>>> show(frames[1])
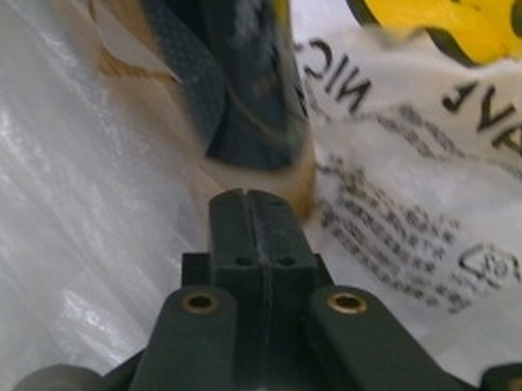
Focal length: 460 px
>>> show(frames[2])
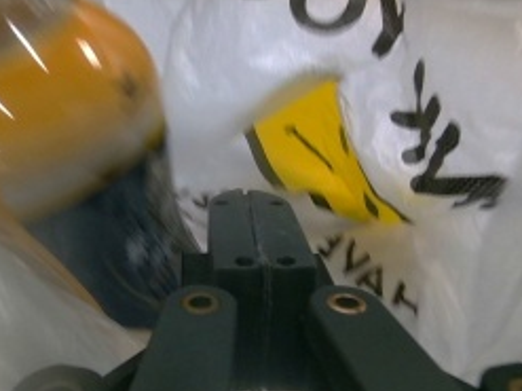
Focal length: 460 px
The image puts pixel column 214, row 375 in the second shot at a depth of 5.5cm.
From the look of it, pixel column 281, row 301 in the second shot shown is 8.1cm from the camera.
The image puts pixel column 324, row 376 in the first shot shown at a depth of 6.9cm.
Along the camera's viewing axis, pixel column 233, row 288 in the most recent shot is 8.1cm out.
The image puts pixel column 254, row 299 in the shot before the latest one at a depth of 7.9cm.
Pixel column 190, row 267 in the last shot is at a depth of 9.0cm.
